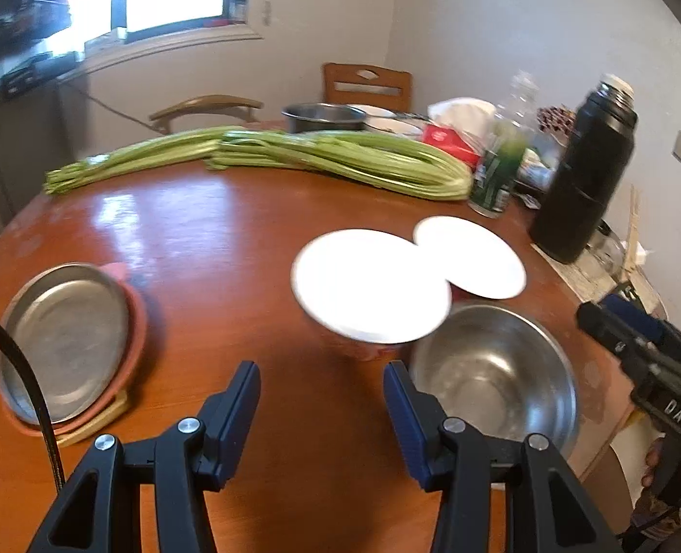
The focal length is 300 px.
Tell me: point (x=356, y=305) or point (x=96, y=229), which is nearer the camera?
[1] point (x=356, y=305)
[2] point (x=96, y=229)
1
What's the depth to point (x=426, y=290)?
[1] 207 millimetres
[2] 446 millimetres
1
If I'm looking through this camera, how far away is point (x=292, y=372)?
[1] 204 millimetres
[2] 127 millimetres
1
